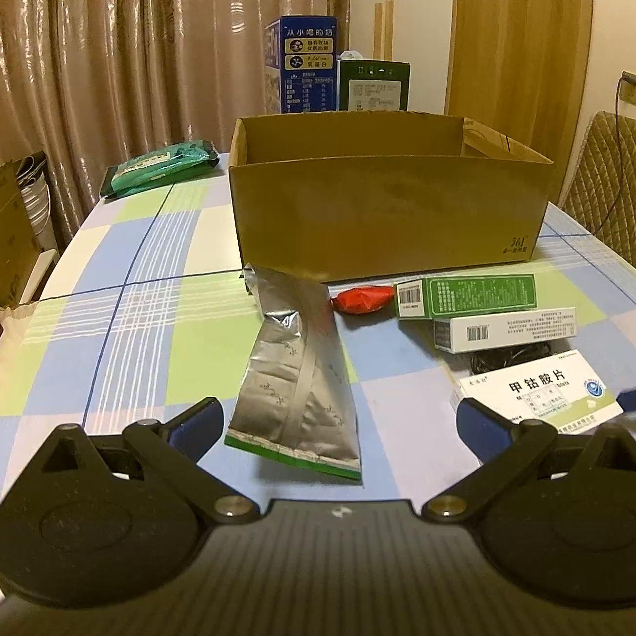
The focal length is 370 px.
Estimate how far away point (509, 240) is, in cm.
37.7
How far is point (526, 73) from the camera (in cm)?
72.0
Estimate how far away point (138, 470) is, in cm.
8.2
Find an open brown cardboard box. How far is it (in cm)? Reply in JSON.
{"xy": [387, 215], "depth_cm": 31.5}
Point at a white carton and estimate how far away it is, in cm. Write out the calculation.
Pixel: (505, 329)
Edge pixels: (503, 312), (507, 347)
Apparent size = √((507 - 503)² + (347 - 312)²) = 35 px
True size ≈ 2.7 cm
Distance = focal length × true size / apparent size = 370 × 2.7 / 35 = 28.5 cm
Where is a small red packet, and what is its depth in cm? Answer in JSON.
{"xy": [362, 300], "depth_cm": 30.2}
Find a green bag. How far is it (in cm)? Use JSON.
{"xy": [163, 166], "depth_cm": 51.9}
